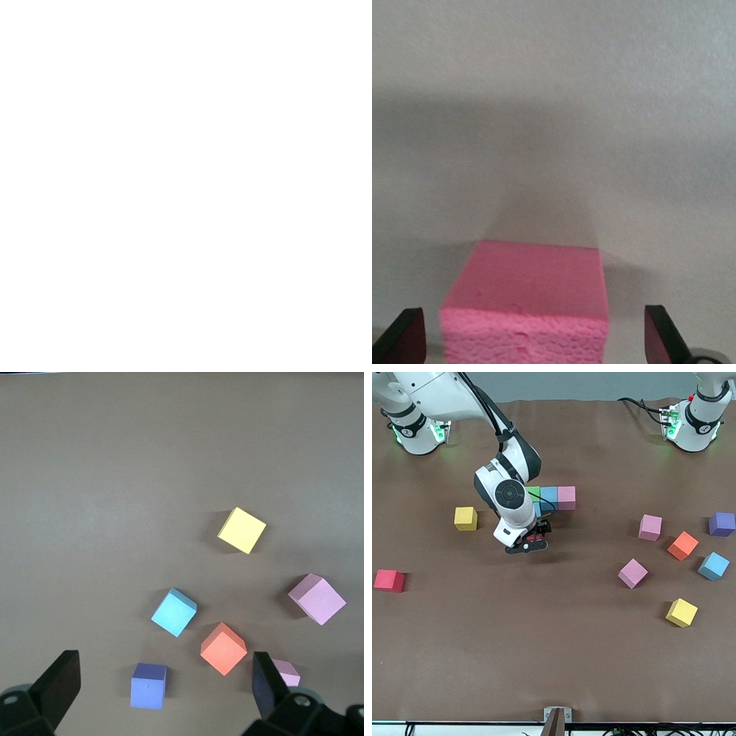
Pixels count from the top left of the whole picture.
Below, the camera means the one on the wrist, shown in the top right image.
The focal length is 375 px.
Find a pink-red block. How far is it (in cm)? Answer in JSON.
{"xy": [525, 330], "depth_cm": 12.6}
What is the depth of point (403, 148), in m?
0.175
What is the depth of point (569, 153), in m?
0.171
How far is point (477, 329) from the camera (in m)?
0.127
